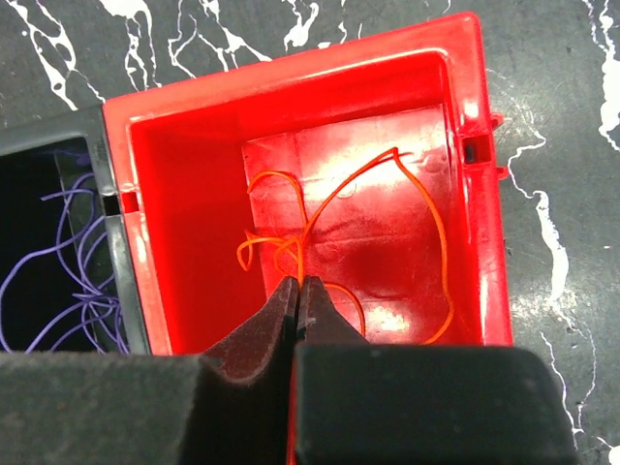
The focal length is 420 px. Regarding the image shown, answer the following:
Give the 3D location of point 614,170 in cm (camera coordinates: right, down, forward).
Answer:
(12.4, -2.5, 16.6)

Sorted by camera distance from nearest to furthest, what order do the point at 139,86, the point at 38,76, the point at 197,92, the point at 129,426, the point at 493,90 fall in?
the point at 129,426, the point at 197,92, the point at 493,90, the point at 139,86, the point at 38,76

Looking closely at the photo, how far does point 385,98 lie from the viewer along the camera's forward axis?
153mm

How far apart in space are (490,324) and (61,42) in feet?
0.875

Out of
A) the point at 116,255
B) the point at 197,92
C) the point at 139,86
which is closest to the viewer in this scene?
the point at 197,92

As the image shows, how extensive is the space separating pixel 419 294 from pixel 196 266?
10.2cm

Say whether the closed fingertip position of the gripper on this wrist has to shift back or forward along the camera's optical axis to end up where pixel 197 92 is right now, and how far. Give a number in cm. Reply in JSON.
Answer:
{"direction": "back", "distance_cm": 1.9}

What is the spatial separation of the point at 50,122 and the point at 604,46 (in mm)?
212

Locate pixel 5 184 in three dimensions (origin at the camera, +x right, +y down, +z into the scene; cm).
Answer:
(-15.7, -2.5, 21.9)

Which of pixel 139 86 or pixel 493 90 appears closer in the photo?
pixel 493 90

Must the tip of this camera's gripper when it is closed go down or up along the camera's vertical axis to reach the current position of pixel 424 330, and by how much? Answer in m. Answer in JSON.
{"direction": "down", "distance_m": 0.028}

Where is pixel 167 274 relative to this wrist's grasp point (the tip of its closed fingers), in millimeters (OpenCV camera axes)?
(-47, -4, 0)

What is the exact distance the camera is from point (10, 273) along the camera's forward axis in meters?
0.206

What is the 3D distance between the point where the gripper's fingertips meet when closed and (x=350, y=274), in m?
0.060

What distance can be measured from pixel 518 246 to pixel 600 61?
0.262ft

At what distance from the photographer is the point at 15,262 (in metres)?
0.220

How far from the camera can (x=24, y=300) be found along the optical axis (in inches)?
8.73

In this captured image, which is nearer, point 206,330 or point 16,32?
point 206,330

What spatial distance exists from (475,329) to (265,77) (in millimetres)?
95

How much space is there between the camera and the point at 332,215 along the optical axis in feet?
0.664

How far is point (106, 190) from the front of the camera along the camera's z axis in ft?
0.487

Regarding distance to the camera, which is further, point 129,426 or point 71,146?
point 71,146

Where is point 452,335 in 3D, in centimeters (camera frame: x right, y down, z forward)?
(6.5, 4.7, 18.8)

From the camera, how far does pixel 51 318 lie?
0.775 feet

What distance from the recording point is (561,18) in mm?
164

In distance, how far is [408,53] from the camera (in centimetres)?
11.1

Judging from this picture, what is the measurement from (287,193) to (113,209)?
0.272ft
